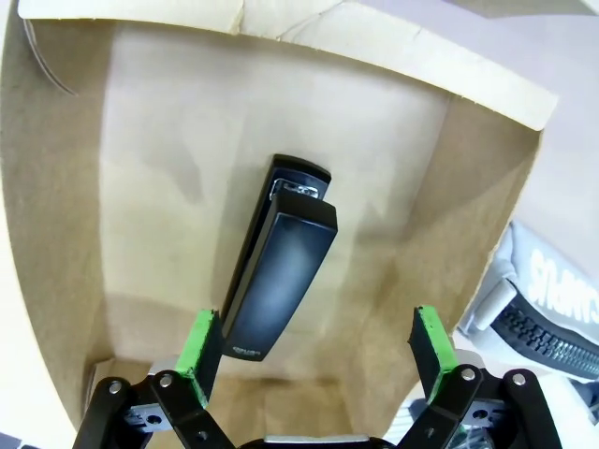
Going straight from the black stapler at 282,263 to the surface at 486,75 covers 4.3 in.
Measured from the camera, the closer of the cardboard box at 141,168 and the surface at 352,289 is the cardboard box at 141,168.
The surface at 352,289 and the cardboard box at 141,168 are 5.9 in apart.
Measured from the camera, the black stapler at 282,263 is 5.8 in away.
